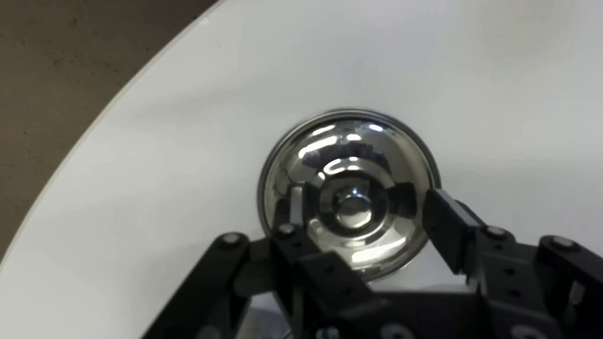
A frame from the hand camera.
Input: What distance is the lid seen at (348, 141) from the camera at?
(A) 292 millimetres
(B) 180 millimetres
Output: B
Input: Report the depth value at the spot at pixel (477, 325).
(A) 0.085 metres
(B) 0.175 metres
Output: A
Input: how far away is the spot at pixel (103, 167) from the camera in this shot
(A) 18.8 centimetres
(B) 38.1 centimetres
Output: A
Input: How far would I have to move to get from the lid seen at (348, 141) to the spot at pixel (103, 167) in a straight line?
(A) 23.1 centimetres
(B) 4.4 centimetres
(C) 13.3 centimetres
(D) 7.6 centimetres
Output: C
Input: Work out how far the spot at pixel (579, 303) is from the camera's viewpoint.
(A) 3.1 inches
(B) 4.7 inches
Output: B
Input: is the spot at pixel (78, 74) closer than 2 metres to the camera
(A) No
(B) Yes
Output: B
